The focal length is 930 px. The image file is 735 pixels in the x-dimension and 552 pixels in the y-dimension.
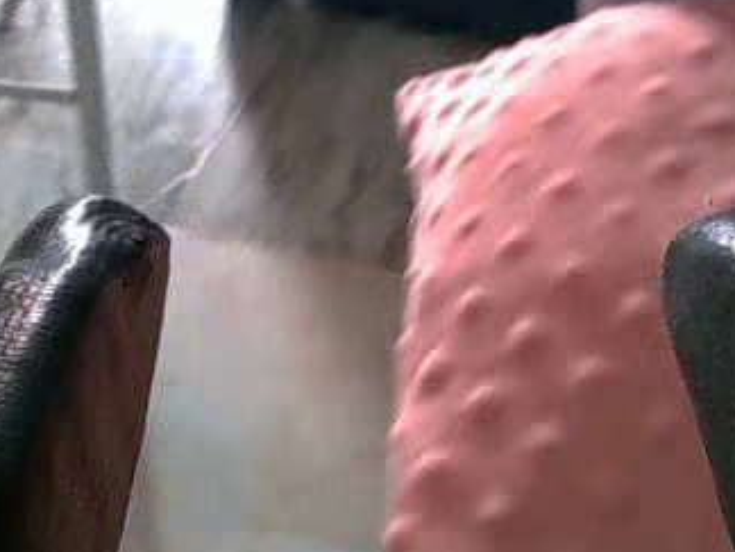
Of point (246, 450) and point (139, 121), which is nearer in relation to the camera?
point (246, 450)

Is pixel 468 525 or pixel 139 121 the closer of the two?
pixel 468 525

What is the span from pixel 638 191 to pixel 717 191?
0.056ft

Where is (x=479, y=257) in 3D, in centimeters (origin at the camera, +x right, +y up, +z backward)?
(2.7, 0.5, -22.2)

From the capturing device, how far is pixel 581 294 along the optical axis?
20.1cm

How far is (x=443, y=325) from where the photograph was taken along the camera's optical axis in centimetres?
21.7

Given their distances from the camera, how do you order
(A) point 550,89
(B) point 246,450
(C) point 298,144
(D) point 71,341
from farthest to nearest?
(C) point 298,144, (B) point 246,450, (A) point 550,89, (D) point 71,341

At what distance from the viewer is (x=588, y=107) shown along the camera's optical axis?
0.236m

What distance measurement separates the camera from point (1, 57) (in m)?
1.000

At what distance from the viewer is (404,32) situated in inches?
34.26

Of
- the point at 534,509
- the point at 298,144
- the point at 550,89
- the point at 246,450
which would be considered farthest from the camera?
the point at 298,144

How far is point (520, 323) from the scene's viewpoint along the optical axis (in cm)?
20.3

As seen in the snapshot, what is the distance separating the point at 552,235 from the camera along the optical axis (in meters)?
0.213

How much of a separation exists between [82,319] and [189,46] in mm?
905

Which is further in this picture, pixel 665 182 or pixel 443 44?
pixel 443 44

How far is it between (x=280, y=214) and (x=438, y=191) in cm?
51.9

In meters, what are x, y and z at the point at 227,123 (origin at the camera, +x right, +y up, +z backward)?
(-0.128, 0.141, -0.845)

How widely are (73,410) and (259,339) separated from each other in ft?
2.028

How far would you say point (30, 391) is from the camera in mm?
66

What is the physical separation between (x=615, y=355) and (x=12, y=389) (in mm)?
146

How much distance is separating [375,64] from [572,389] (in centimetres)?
69.8

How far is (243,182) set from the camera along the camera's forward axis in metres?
0.795

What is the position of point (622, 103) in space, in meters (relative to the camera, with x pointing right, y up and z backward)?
(0.065, 0.044, -0.232)
